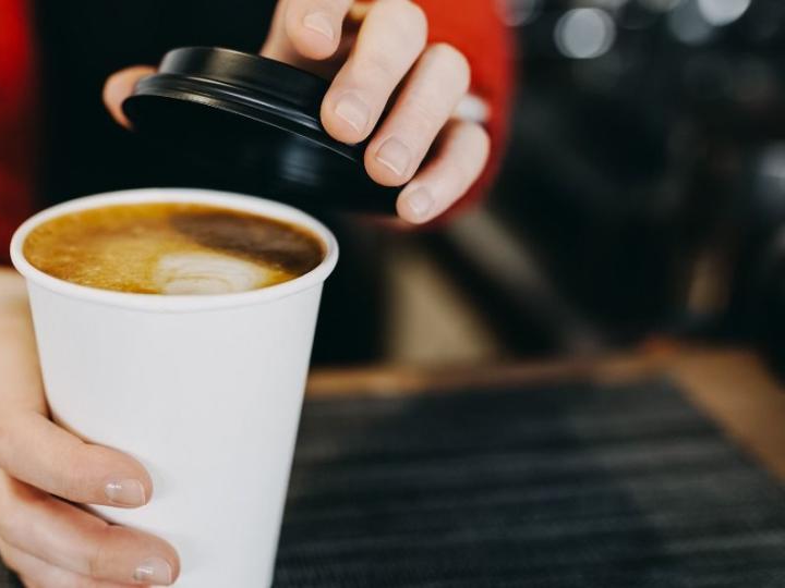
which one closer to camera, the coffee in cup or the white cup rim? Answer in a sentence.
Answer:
The white cup rim is closer.
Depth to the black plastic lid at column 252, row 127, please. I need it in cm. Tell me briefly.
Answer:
36.4 centimeters, roughly.
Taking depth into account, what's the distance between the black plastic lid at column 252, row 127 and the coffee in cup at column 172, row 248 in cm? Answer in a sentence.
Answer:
The distance is about 4.4 centimeters.
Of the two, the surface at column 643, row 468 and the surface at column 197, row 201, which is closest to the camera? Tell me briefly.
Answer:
Looks like the surface at column 197, row 201.
